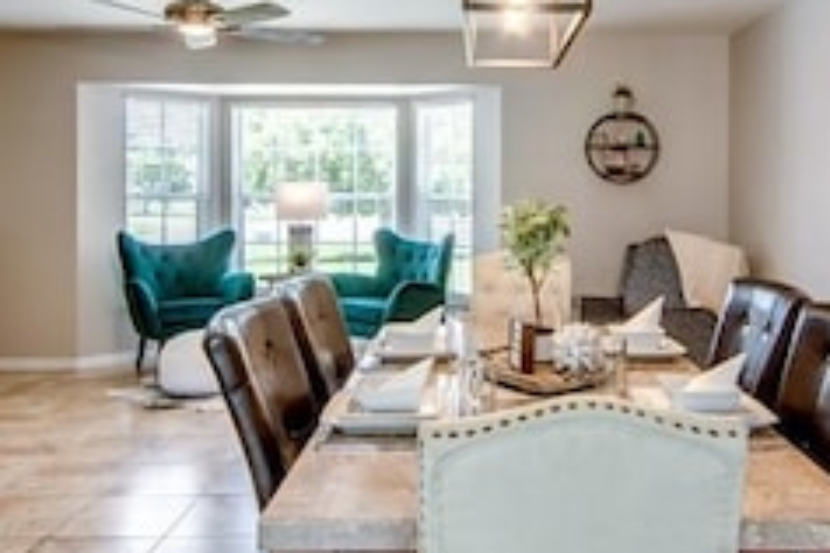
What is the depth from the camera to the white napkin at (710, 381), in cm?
189.0
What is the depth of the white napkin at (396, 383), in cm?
193.0
